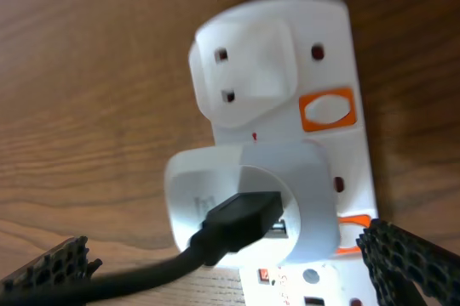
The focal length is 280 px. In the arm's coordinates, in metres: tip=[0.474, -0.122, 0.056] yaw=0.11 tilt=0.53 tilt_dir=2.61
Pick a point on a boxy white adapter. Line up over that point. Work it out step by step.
Boxy white adapter: at (273, 59)
Going straight down, the gripper lands at: (265, 201)
Error right in the picture ≈ 0.011 m
Error up in the picture ≈ 0.070 m
Picture right, in the arm's axes = (cos(yaw), sin(yaw)) = (cos(0.11), sin(0.11)) = (0.994, 0.110)
Picture up, in the arm's axes = (-sin(yaw), cos(yaw)) = (-0.110, 0.994)
Move = error right × picture right + error up × picture up = 0.011 × (0.994, 0.110) + 0.070 × (-0.110, 0.994) = (0.003, 0.071) m
Goal = tip + move = (0.474, -0.122) + (0.003, 0.071) = (0.477, -0.051) m
Length of the move = √(0.003² + 0.071²) = 0.071 m
Lined up before the move (within 0.02 m)? 0.071 ≥ 0.02, so no
